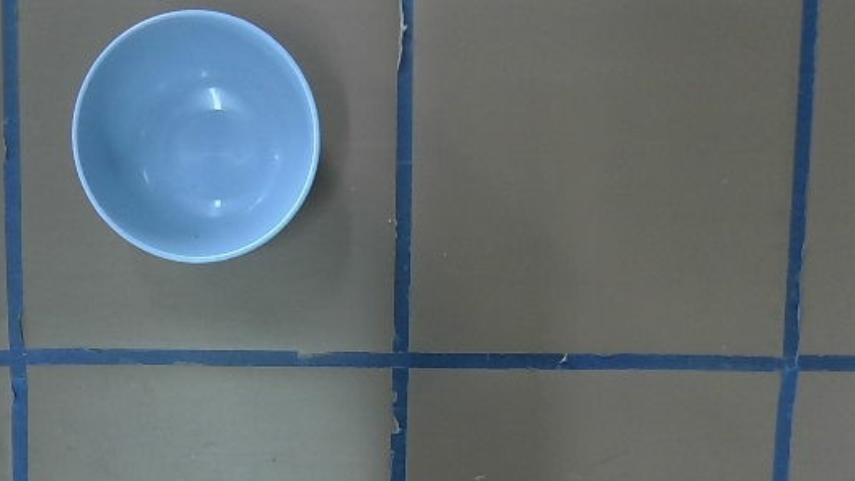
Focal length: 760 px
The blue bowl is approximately one hundred thirty-four millimetres in width.
